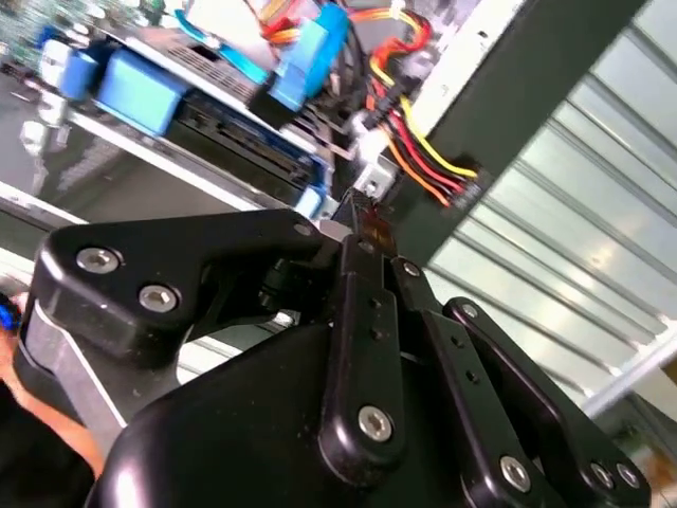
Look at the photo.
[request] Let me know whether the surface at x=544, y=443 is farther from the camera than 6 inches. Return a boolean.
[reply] False
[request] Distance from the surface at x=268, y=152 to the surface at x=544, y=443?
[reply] Roughly 6.0 inches.
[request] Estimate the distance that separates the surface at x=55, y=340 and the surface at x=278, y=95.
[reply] Roughly 3.1 inches.
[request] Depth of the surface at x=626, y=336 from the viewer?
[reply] Roughly 17.9 inches.
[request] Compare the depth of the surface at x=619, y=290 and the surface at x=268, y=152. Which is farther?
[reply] The surface at x=619, y=290.
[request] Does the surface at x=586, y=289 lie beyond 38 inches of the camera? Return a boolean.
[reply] False
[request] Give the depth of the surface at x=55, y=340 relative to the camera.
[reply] Roughly 2.7 inches.
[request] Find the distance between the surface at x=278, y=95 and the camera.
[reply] Roughly 4.5 inches.
